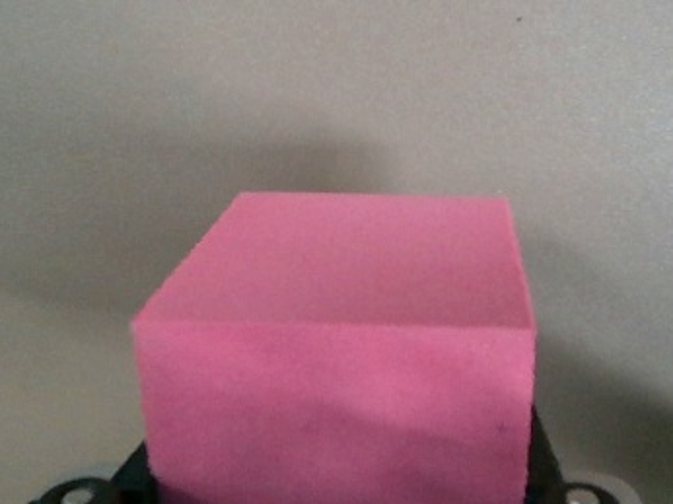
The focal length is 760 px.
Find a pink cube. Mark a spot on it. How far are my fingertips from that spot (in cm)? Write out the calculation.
Where the fingertips would meet: pixel (357, 449), depth ≈ 16.4 cm
Pink cube: pixel (335, 351), depth ≈ 10.6 cm
Ahead = object depth - fingertip depth = 10.6 - 16.4 = -5.8 cm
Right of the fingertips ≈ 0.1 cm
Down from the fingertips ≈ -3.6 cm
Total distance = sqrt(ahead^2 + right^2 + down^2) = sqrt((-5.8)^2 + 0.1^2 + (-3.6)^2) = 6.8 cm
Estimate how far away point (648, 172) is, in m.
0.219
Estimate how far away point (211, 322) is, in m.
0.105
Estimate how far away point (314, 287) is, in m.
0.117
